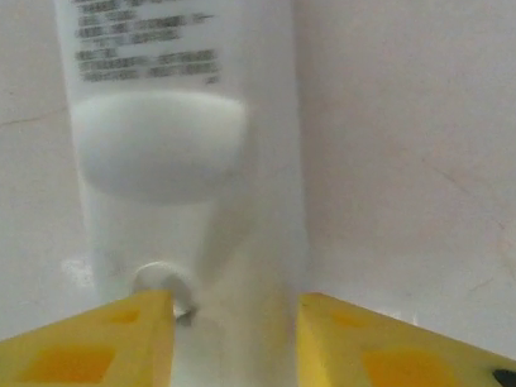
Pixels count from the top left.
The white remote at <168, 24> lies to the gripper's left.
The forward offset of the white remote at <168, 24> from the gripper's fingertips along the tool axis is 13 mm.
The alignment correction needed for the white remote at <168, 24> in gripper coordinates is 11 mm left and 52 mm up.
